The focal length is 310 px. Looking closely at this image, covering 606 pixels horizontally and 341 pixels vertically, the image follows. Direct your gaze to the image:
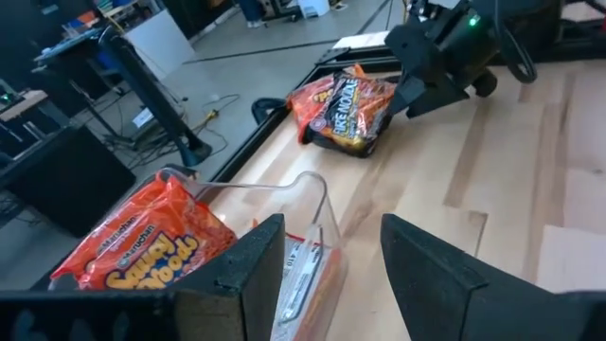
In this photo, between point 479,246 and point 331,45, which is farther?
point 331,45

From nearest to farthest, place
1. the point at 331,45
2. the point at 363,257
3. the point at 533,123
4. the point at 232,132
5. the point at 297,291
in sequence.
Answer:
the point at 297,291, the point at 363,257, the point at 533,123, the point at 232,132, the point at 331,45

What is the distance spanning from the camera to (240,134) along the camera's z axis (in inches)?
94.19

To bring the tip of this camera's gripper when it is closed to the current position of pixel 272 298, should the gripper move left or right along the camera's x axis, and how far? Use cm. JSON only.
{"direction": "left", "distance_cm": 1.9}

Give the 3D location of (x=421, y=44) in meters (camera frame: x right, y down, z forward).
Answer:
(0.114, -0.125, 0.298)

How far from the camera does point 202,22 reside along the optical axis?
497.0cm

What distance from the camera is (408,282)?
84 mm

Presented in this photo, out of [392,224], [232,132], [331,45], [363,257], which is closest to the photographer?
[392,224]

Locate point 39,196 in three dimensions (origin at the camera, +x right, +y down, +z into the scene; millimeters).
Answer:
(-1706, 150, 1942)

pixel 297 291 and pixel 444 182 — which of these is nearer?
pixel 297 291

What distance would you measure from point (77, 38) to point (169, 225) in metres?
3.10

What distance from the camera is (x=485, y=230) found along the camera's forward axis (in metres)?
0.28

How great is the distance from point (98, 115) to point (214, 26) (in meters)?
3.11

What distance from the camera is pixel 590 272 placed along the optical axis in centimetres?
23.1

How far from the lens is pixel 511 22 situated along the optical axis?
0.29m

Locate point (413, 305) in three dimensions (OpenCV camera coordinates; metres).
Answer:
(0.029, 0.035, 0.081)

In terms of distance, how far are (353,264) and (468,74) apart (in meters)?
0.25

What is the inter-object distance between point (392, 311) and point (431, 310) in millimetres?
215

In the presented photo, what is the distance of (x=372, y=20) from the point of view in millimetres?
3107

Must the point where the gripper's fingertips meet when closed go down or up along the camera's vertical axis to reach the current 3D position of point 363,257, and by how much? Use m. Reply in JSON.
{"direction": "down", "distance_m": 0.066}

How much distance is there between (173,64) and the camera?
4421 millimetres

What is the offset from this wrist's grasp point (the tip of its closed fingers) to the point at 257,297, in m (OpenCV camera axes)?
(-0.021, 0.010, -0.039)

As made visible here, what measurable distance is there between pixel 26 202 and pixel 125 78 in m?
0.99

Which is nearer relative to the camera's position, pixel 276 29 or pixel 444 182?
pixel 444 182

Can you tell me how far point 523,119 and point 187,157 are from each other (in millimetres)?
2273

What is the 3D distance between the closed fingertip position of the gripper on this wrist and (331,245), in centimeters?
18.6

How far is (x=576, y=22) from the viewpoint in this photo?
0.42 meters
